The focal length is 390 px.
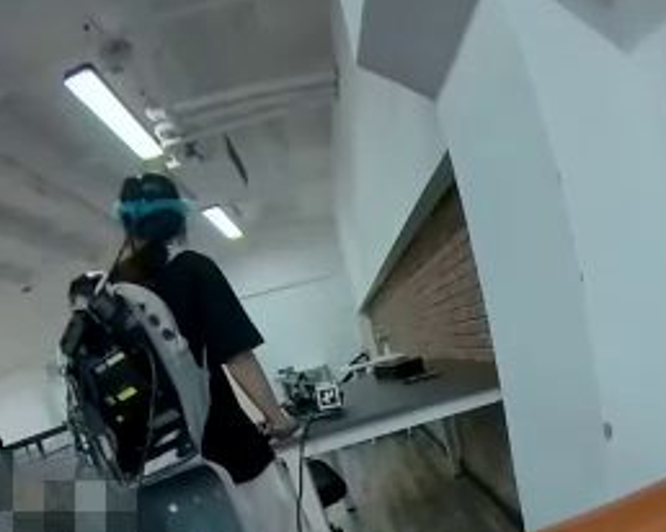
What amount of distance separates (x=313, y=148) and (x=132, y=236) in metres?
3.883

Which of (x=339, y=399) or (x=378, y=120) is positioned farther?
(x=378, y=120)

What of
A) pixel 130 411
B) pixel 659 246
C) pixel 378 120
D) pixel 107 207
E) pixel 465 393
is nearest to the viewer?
pixel 659 246

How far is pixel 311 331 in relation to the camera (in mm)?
5467

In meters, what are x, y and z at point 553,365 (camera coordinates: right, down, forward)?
(0.381, 0.155, 0.592)

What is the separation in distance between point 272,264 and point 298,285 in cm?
46.5

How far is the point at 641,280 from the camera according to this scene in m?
0.485

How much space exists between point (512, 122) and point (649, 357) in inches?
17.69

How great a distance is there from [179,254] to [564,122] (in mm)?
932

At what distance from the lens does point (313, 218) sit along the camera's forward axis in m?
5.699

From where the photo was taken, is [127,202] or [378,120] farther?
[378,120]

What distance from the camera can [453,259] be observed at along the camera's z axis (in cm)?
177.1

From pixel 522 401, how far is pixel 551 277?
0.325 m

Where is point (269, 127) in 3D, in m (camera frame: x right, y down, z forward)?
(-0.653, -1.414, 4.215)

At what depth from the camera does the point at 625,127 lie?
1.776 feet

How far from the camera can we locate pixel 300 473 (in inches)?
40.96

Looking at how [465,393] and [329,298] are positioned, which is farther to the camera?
[329,298]

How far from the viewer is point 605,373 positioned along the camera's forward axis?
45.8 centimetres

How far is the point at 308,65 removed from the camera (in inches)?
137.52

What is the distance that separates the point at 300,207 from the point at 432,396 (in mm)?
4751

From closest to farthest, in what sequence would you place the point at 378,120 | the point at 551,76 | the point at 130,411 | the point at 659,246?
the point at 659,246 < the point at 551,76 < the point at 130,411 < the point at 378,120

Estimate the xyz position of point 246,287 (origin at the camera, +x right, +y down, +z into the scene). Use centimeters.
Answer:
(-121.5, 28.2, 566.9)

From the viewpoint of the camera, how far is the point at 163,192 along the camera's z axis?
1.216m
